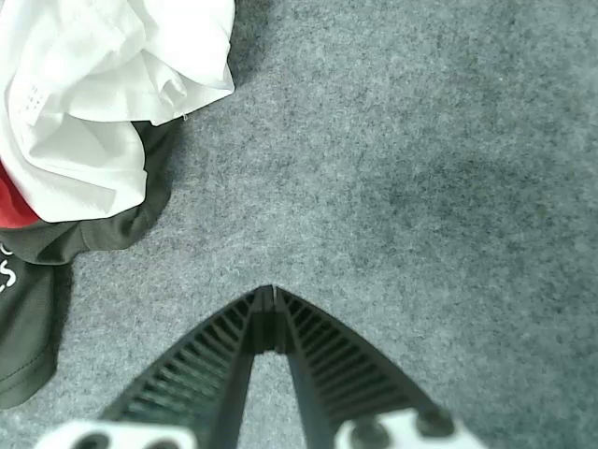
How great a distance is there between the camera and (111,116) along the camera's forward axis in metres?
0.17

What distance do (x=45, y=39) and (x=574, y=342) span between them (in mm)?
255

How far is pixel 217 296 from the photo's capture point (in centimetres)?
22.5

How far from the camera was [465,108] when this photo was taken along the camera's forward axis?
20.9cm

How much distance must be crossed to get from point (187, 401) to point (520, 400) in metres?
0.18

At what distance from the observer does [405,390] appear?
0.268ft

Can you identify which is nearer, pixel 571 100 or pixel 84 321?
pixel 571 100

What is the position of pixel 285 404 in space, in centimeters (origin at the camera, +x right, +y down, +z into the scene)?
(-0.6, 9.0, 21.3)

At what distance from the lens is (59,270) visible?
236 mm

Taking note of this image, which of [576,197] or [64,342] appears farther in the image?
[64,342]

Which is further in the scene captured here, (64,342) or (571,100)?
(64,342)

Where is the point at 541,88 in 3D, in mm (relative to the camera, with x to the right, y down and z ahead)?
(117, -66, 204)

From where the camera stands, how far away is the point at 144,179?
201 mm

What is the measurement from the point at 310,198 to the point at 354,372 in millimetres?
138

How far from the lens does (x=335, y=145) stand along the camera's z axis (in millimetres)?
218

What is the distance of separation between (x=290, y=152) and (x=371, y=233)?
0.06 metres

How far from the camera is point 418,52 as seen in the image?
212 millimetres
